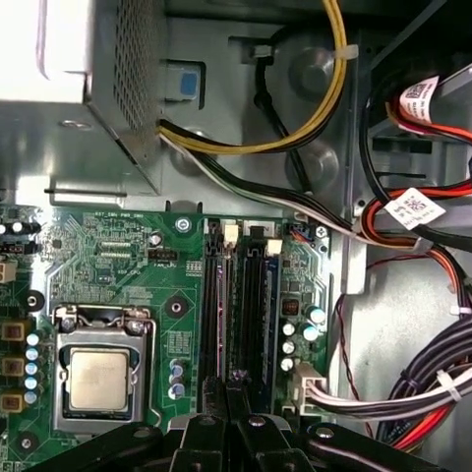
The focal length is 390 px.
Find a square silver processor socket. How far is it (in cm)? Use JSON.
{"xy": [97, 383], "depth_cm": 19.8}
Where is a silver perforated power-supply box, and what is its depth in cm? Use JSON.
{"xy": [29, 95], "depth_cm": 6.2}
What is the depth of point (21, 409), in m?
0.20
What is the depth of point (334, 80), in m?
0.15
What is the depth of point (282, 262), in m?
0.20
